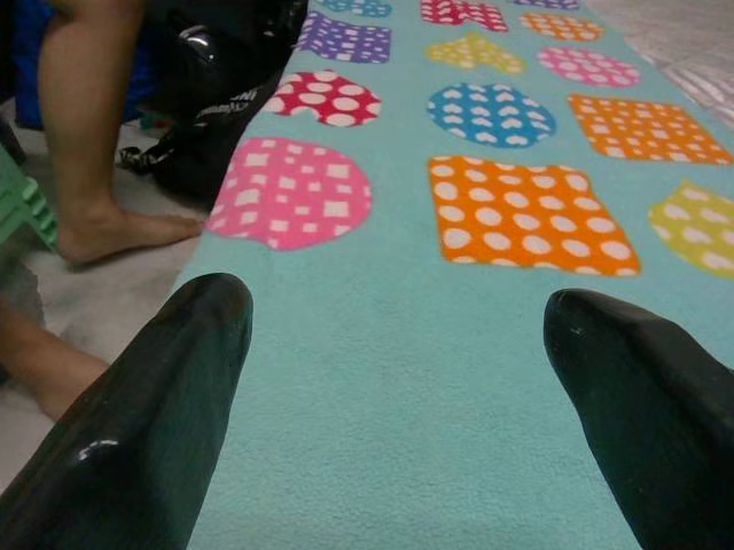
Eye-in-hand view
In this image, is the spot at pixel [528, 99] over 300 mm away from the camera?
yep
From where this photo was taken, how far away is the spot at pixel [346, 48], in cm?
about 57.4 cm
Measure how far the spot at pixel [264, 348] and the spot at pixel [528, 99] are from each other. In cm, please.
about 42.5 cm
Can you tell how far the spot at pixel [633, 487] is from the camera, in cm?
about 7.3 cm
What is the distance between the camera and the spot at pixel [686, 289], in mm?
about 307 mm
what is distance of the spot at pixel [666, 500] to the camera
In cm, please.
about 6.5 cm
